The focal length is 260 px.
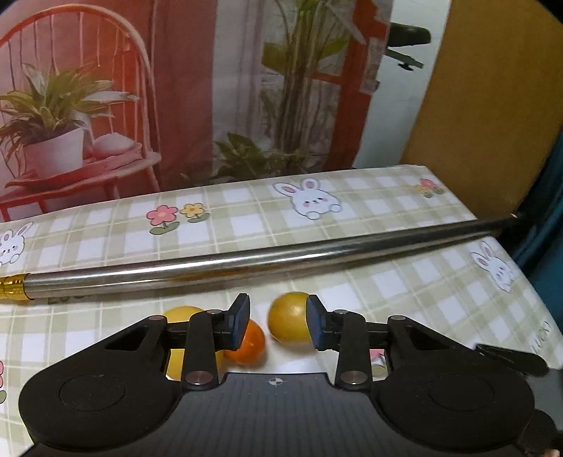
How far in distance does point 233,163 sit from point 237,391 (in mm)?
538

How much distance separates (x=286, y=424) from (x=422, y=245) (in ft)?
1.017

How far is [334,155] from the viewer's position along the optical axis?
2.062ft

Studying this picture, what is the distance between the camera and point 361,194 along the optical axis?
382 millimetres

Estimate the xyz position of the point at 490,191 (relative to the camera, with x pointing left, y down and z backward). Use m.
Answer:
(-0.447, -0.098, -0.423)

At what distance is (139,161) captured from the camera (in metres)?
0.457

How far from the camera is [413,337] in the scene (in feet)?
0.271

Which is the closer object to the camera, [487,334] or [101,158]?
[487,334]

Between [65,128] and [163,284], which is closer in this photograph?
[163,284]

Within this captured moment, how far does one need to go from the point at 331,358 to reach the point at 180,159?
0.456 m

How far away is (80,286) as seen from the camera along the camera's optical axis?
19.9cm

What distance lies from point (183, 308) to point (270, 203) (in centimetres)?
19.9

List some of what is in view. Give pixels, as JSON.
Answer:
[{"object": "tablecloth", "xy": [316, 235]}]

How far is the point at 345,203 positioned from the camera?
1.189 feet

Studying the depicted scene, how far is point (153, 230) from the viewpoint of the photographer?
0.287 m

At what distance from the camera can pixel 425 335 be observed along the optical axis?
0.259 ft

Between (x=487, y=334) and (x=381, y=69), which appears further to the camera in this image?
(x=381, y=69)

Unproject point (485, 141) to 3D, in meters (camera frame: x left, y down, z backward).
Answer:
(-0.410, -0.191, -0.382)
